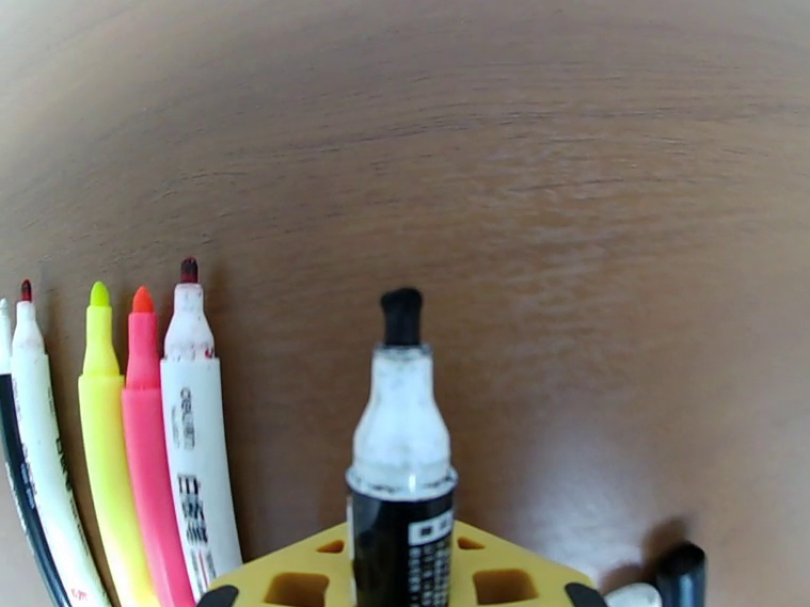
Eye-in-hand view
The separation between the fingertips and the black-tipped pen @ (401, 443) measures 5.0 cm.
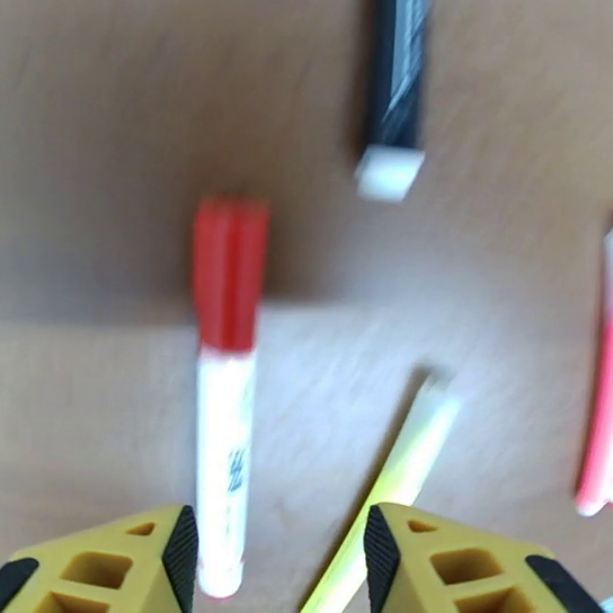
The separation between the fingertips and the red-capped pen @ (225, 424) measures 4.5 cm.
